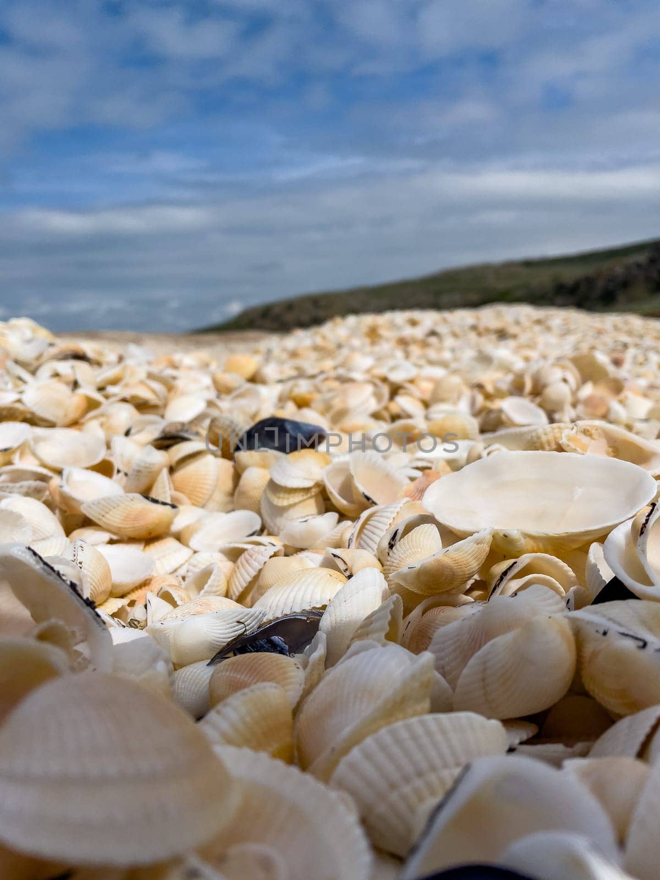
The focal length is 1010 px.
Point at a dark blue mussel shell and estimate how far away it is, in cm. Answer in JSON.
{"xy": [275, 636], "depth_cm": 22.2}
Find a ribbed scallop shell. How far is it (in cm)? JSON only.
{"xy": [411, 770], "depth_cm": 15.4}
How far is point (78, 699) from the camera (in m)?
0.146
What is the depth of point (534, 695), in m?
0.176
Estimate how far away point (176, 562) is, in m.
0.297
